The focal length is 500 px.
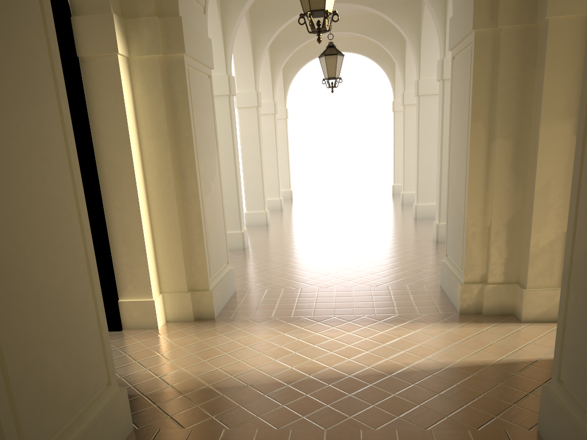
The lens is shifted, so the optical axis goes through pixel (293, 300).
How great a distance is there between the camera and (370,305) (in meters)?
7.59

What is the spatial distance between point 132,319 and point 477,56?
5642 millimetres

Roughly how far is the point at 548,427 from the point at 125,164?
5623 mm

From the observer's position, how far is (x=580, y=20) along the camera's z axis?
554 centimetres

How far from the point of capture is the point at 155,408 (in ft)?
16.0

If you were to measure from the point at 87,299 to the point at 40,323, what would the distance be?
0.63 m

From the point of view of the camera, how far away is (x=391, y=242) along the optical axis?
40.1 feet

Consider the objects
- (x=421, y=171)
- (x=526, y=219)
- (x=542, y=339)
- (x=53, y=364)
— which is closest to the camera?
(x=53, y=364)

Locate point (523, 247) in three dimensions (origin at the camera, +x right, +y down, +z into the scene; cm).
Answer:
(300, -68, 655)

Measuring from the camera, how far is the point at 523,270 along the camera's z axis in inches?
259

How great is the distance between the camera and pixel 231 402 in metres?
4.92

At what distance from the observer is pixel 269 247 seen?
12487 mm

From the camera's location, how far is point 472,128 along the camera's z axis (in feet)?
20.8

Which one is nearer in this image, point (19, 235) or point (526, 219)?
point (19, 235)

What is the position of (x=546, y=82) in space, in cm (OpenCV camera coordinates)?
(290, -250, 575)

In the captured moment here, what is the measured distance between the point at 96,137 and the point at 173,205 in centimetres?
128

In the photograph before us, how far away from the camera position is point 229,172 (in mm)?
11937

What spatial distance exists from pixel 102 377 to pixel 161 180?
3.54 meters

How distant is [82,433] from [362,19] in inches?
707

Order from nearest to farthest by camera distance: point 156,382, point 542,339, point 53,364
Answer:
1. point 53,364
2. point 156,382
3. point 542,339

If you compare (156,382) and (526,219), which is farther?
(526,219)

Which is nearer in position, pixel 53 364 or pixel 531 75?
pixel 53 364

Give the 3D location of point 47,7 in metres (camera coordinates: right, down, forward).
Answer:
(-1.70, -2.03, 3.47)
